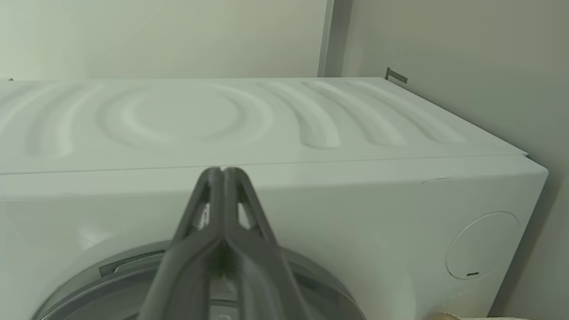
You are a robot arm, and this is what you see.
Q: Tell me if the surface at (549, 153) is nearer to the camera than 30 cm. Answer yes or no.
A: no
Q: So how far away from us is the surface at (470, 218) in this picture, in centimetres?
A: 51.1 cm
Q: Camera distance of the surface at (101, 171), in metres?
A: 0.414 m
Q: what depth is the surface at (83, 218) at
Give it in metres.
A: 0.375 m
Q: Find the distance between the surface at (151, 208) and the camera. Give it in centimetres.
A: 39.0 cm
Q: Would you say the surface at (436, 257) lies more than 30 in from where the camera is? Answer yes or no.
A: no
